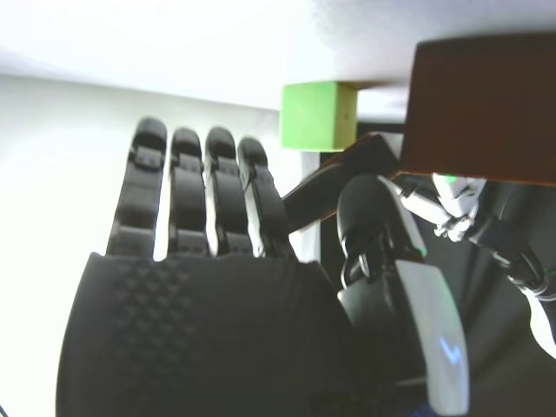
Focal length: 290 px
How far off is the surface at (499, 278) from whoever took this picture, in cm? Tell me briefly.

Looking through the camera, the surface at (499, 278) is about 69.3 cm away.

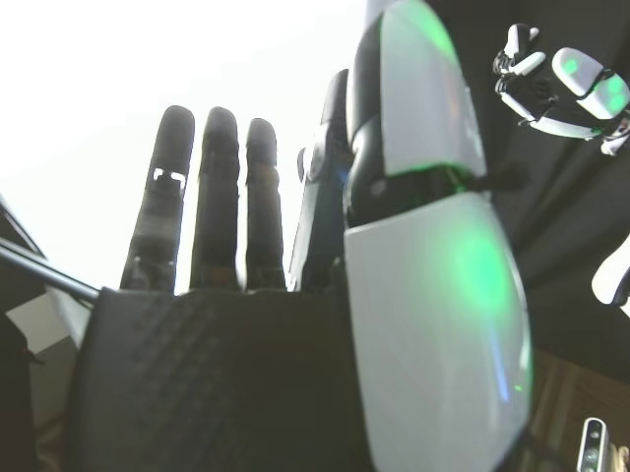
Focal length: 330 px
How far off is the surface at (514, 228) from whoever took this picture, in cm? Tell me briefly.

Looking through the camera, the surface at (514, 228) is about 75.5 cm away.

